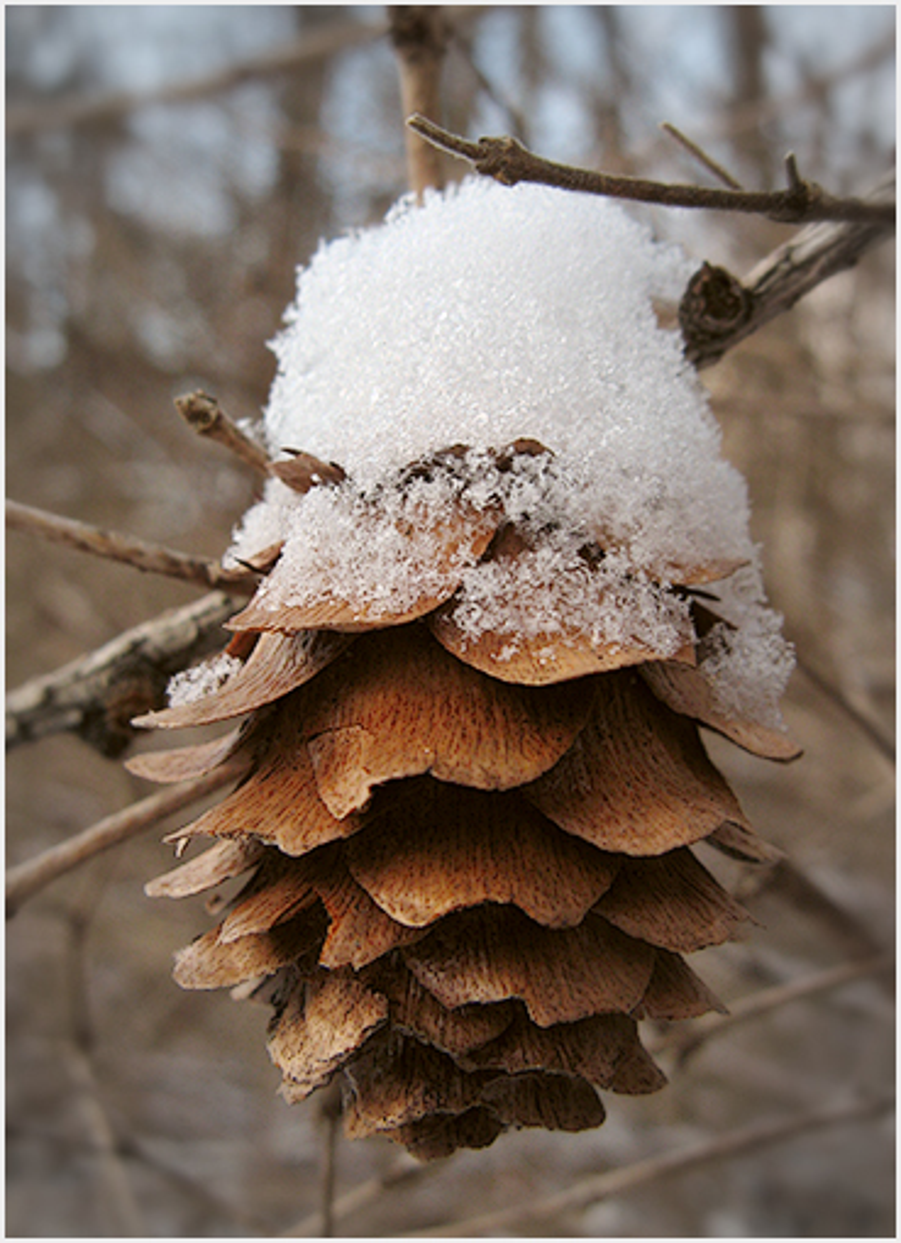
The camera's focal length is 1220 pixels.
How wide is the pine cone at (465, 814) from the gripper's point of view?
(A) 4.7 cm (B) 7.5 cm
A
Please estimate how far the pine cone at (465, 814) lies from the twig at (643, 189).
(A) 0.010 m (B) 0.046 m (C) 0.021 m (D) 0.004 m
B
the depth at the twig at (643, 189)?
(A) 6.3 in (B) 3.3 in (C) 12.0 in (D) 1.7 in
B
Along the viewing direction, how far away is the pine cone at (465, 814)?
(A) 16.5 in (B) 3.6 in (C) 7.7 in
B
